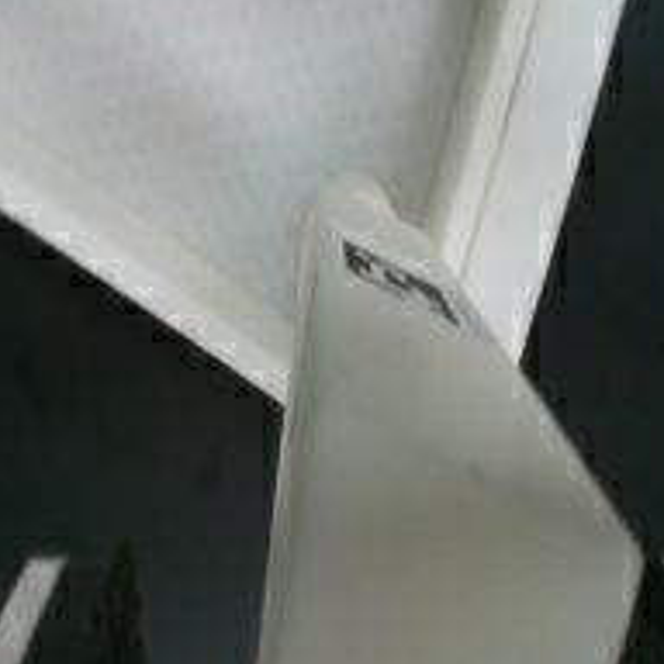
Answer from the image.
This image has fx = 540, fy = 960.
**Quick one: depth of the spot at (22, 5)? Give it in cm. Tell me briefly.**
Somewhere near 16.5 centimeters.

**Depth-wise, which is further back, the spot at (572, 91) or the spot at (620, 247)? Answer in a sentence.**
The spot at (620, 247) sits farther back.

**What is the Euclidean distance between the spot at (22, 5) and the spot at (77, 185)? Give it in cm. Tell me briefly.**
Around 3.4 centimeters.

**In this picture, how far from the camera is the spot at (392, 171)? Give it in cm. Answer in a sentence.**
The camera is 17.7 centimeters from the spot at (392, 171).

